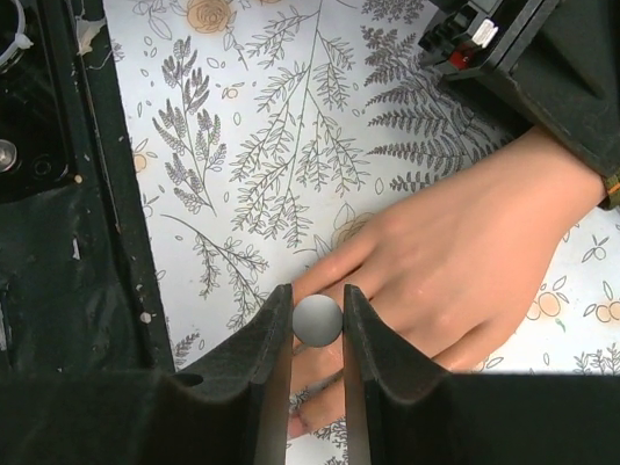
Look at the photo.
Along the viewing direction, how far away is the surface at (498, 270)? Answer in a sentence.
It's about 20.5 cm away.

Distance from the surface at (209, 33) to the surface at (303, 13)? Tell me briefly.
Around 5.8 cm.

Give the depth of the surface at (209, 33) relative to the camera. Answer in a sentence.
It's about 27.6 cm away.

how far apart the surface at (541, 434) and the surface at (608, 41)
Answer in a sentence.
I'd say 20.5 cm.

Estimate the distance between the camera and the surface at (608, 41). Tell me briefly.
Looks like 18.0 cm.

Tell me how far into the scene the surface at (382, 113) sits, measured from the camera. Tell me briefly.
26.3 cm, roughly.

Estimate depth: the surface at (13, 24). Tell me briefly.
About 26.0 cm from the camera.

